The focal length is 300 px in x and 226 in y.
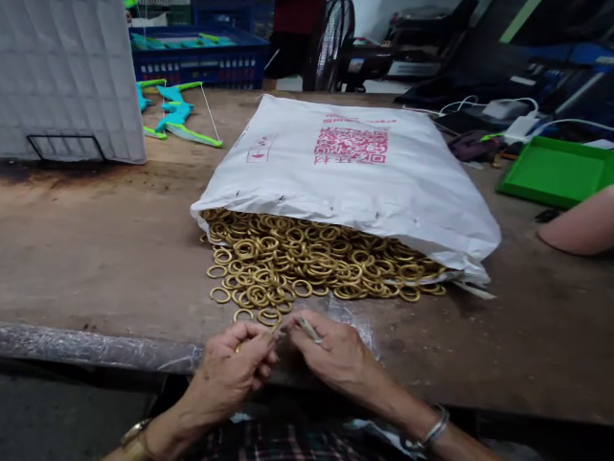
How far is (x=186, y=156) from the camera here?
0.666 metres

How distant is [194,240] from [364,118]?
0.746 meters

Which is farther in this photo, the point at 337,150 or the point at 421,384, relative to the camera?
the point at 337,150

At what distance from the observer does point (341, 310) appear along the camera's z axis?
43.6 cm

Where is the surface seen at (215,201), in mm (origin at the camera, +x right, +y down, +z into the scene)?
(-133, -58, 423)

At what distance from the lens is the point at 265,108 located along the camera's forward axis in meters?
0.863

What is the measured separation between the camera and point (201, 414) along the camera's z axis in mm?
240

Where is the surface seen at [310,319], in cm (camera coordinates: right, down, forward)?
(0.0, 12.5, 33.8)

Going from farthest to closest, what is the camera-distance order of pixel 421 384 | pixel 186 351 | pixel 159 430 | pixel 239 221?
pixel 239 221
pixel 421 384
pixel 186 351
pixel 159 430

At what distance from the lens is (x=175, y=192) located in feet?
1.814

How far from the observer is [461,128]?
994 mm

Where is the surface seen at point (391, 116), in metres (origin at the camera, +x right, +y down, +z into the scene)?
(0.234, -0.450, 0.987)

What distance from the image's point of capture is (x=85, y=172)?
1.801 ft

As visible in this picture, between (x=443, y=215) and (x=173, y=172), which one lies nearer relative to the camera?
(x=443, y=215)

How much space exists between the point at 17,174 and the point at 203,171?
1.383 feet

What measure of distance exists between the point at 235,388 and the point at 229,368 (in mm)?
20

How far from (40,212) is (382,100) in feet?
3.754

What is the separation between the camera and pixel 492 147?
0.858 metres

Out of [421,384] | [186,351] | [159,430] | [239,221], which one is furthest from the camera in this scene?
[239,221]

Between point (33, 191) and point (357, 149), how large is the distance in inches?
26.97

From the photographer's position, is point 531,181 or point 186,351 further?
point 531,181

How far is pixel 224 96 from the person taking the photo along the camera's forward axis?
0.998 metres

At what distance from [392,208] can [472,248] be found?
137mm
